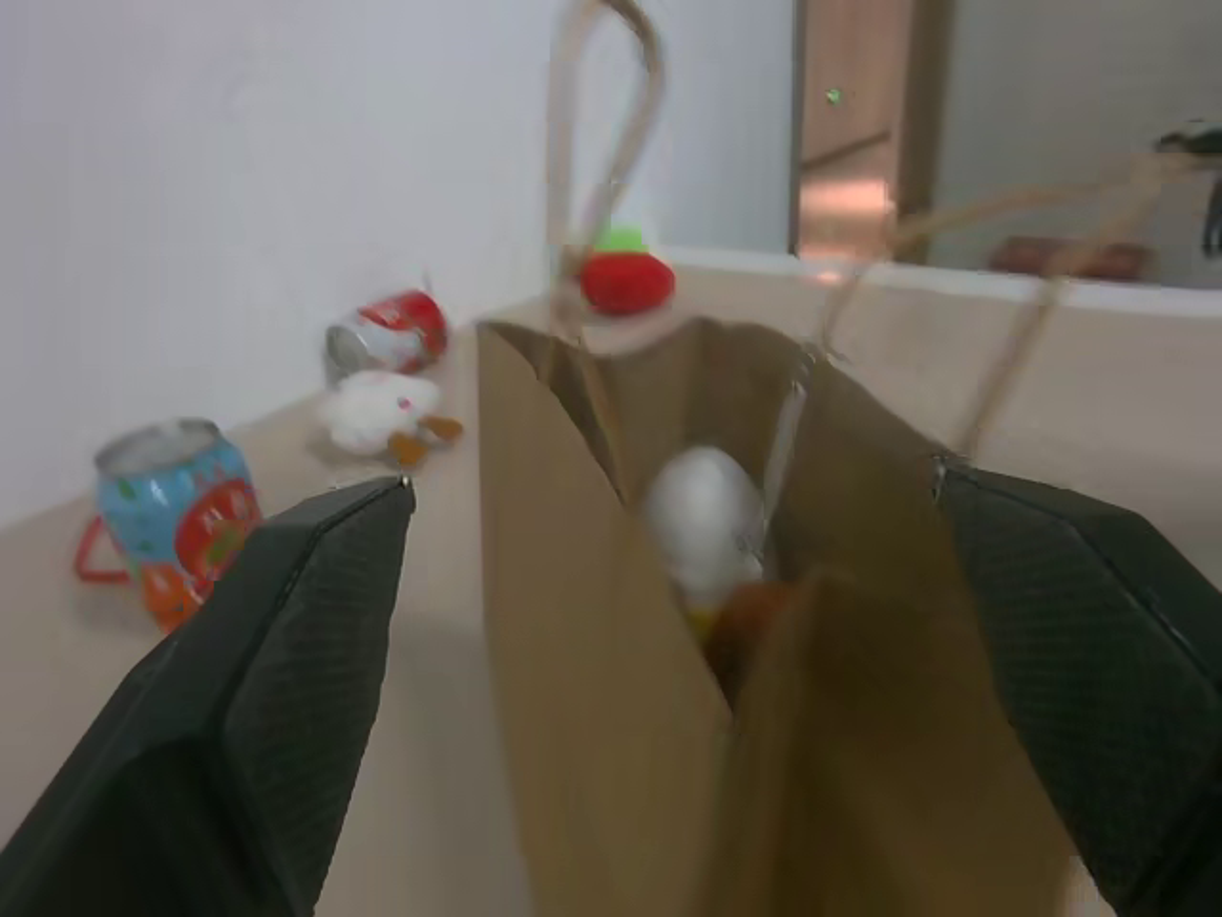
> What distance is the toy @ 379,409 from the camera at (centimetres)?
49.4 cm.
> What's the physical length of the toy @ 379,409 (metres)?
About 0.091 m.
